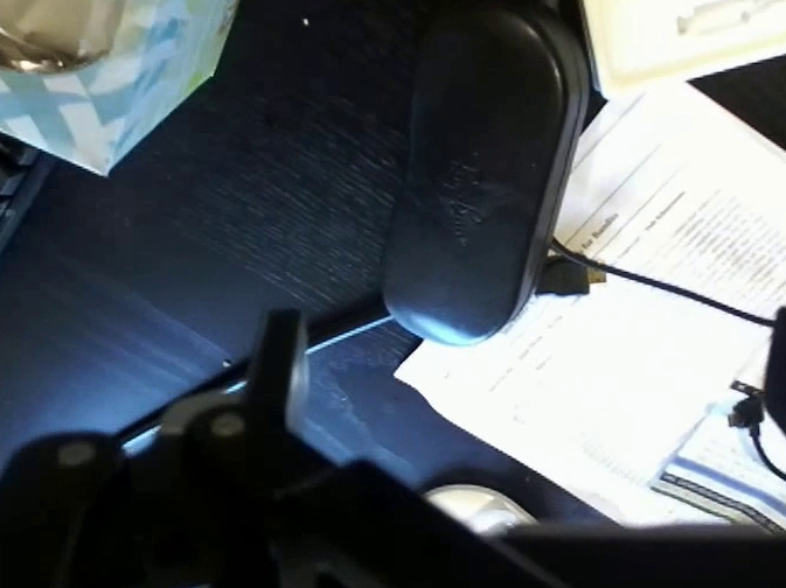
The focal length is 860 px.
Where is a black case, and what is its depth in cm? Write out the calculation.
Position in the image: (489, 172)
Endpoints: (407, 157), (564, 186)
Size in the image = sqrt((564 - 407)**2 + (186 - 157)**2) = 160 px
Actual size ~ 7.2 cm
Depth = focal length * actual size / size in the image = 860 * 7.2 / 160 = 38.7 cm
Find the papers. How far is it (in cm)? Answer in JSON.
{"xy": [620, 372], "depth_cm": 47.5}
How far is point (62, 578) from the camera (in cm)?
8.6
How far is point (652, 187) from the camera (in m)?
0.419
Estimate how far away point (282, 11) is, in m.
0.401
